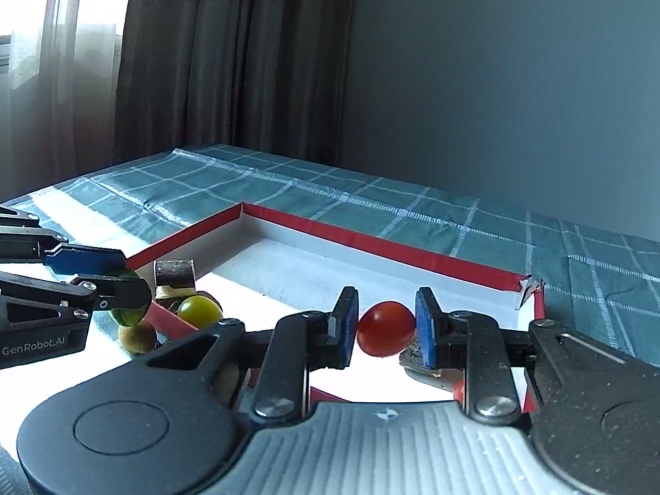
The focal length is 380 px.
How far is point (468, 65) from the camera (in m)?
1.13
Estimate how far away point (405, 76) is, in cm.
125.6
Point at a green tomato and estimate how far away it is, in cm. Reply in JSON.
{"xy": [201, 312], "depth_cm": 23.2}
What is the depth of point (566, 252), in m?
0.48
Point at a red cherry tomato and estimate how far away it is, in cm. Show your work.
Location: (385, 328)
Endpoints: (362, 349), (408, 310)
Span in pixels = sqrt((408 - 362)^2 + (349 - 310)^2) = 60 px
Real span ≈ 2.2 cm
Depth = focal length * real span / span in pixels = 380 * 2.2 / 60 = 13.9 cm
